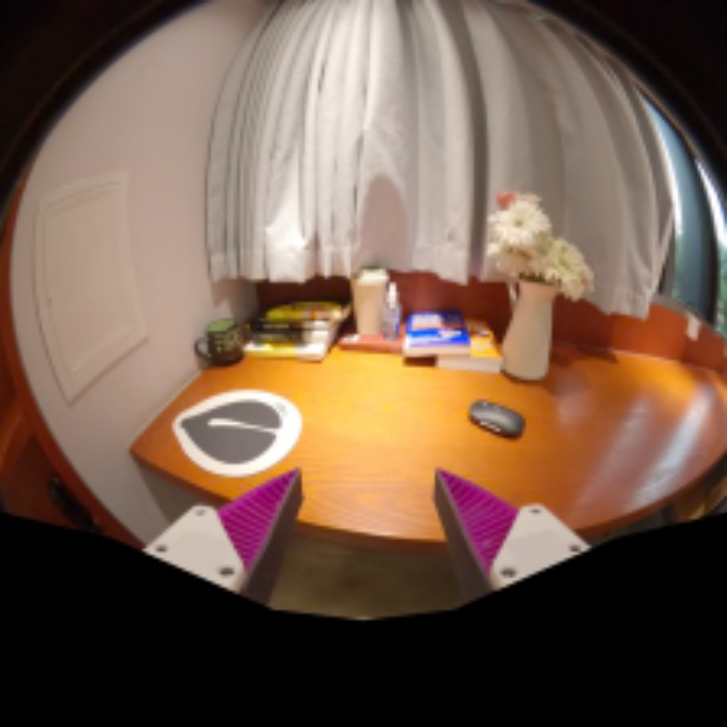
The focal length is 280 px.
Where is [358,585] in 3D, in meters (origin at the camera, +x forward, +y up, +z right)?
(0.828, -0.851, -0.021)

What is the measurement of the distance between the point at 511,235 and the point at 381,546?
1.684 feet

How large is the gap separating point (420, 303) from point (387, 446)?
46.5 cm

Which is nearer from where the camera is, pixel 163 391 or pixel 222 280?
pixel 163 391

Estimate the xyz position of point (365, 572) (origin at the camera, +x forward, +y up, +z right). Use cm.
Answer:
(88.1, -82.1, 0.4)

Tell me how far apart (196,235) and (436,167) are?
59.5cm

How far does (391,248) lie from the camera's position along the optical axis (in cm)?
63.5

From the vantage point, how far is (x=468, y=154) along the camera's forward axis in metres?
0.42

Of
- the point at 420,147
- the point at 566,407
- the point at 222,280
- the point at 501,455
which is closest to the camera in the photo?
the point at 501,455

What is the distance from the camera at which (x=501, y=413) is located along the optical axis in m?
0.44

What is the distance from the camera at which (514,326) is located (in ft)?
1.83

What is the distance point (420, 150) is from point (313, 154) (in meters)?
0.28

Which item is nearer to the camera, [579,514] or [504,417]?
[579,514]

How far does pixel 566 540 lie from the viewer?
6.3 centimetres

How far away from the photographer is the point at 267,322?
70.2 centimetres

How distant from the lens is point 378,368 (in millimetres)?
625

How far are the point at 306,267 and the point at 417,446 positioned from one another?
1.320 feet

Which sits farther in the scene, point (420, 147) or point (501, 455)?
point (420, 147)

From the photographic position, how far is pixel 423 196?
24.01 inches

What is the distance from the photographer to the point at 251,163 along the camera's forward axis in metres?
0.48

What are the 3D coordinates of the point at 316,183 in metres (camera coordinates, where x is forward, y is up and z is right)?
(0.489, 0.365, -0.097)

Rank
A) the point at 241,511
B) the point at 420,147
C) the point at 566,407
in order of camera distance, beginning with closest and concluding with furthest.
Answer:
the point at 241,511 < the point at 566,407 < the point at 420,147

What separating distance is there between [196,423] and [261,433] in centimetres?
14.7
